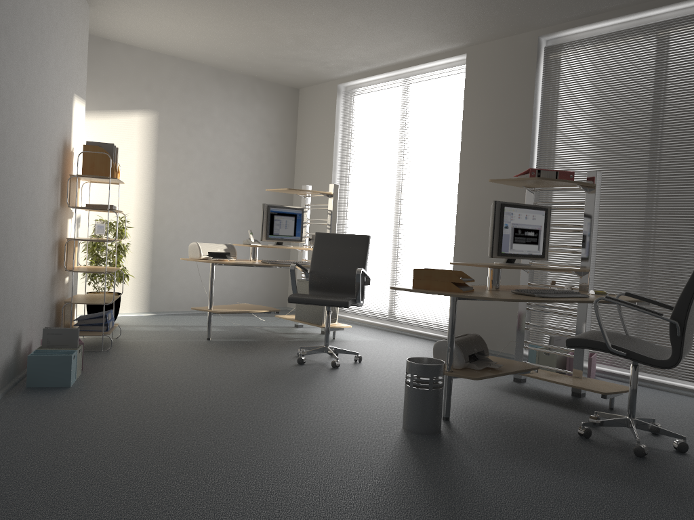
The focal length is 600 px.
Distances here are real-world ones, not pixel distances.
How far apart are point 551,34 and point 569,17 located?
0.92 feet

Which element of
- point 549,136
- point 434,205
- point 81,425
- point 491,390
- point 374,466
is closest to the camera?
point 374,466

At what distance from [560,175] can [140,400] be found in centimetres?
302

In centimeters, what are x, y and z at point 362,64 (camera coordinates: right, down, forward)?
(17, -222, 682)

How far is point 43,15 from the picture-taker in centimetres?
395

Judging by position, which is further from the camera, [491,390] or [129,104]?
[129,104]

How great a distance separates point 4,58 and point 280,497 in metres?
2.69

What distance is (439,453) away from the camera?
287 cm

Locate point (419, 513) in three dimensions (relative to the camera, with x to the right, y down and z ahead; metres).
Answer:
(0.27, 0.94, 2.22)

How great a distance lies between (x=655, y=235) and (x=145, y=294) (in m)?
5.23

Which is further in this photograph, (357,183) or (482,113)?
(357,183)

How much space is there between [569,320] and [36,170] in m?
4.31

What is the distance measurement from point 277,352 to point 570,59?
3.60 metres

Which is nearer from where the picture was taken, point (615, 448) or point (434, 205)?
point (615, 448)

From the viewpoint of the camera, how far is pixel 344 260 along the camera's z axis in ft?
16.6

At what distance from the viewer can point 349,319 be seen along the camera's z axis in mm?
7250

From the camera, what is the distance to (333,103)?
24.8 ft

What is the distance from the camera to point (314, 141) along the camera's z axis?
7.83 m

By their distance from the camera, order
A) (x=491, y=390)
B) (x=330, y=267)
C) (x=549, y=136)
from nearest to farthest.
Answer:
(x=491, y=390), (x=330, y=267), (x=549, y=136)

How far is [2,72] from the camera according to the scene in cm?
319

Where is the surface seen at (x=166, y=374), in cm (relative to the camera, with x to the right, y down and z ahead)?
(-124, 79, 414)

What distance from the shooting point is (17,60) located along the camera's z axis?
3.45 metres

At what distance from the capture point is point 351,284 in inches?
197
